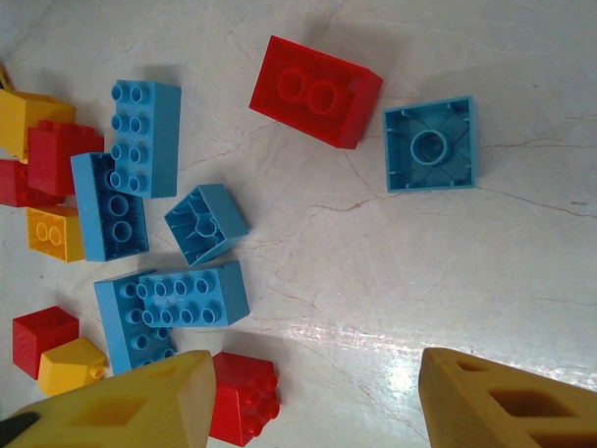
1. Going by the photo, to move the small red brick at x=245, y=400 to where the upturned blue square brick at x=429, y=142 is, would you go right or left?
Right
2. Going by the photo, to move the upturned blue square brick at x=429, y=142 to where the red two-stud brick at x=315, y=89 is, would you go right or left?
Left
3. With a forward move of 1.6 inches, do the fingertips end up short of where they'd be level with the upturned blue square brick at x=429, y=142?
Yes
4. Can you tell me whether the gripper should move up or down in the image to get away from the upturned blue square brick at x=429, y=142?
Down
